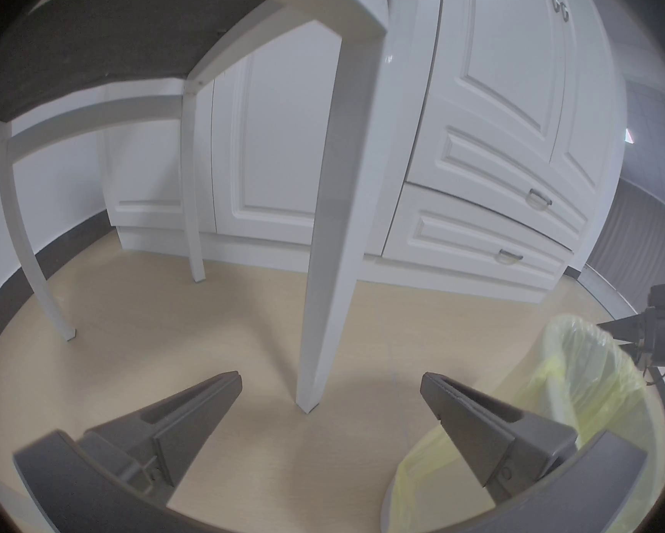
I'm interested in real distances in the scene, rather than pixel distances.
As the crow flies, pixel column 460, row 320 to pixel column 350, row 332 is 12 inches.
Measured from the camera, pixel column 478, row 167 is 14 inches away.
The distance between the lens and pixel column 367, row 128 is 3 inches.
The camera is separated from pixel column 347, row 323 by 15 inches.
